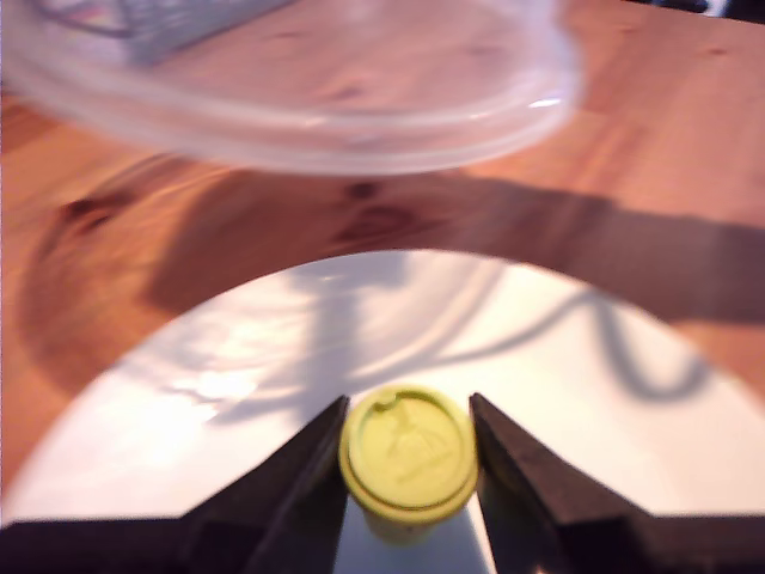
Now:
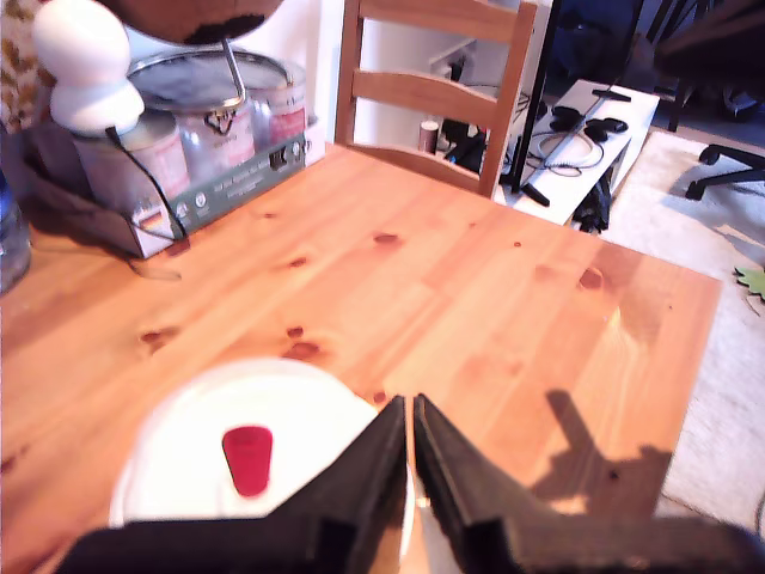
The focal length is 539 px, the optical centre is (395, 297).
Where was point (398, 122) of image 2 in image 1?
out of view
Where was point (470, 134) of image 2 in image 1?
hidden
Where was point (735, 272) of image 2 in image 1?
out of view
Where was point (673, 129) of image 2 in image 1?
hidden
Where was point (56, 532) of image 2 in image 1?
out of view
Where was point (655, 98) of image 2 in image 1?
out of view
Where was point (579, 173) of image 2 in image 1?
hidden
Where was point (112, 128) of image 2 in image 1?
out of view
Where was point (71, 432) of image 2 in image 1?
out of view
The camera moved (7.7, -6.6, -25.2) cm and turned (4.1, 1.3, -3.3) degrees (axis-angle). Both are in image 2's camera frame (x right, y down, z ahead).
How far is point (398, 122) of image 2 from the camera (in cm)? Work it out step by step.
Match in image 1: out of view, so can't triangulate
Depth ≈ 132.1 cm
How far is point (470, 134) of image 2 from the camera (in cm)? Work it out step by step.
Match in image 1: hidden, so can't triangulate
Depth ≈ 149.8 cm
